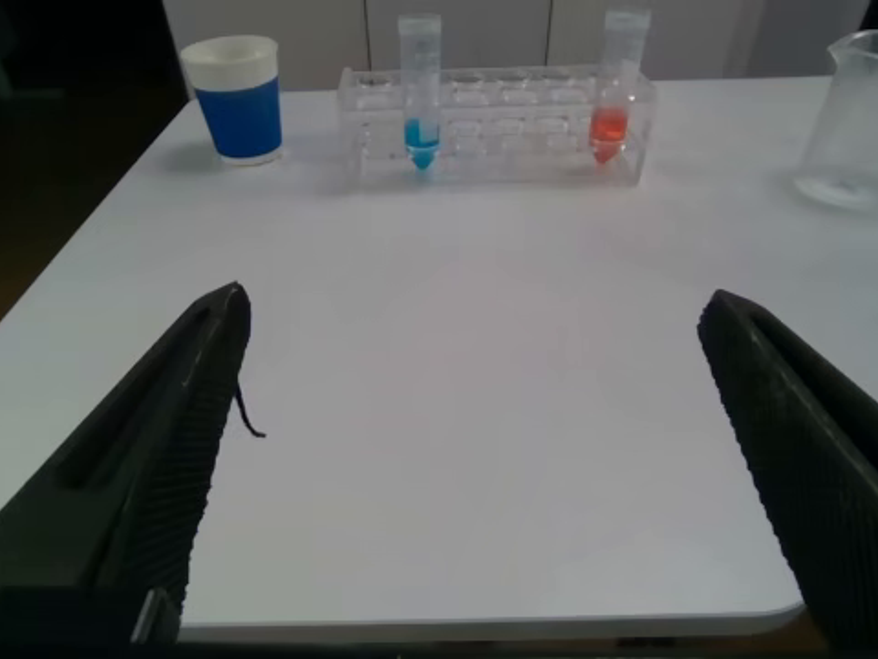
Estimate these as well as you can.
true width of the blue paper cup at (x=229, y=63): 63 millimetres
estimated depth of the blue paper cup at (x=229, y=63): 455 millimetres
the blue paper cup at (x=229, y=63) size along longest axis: 107 millimetres
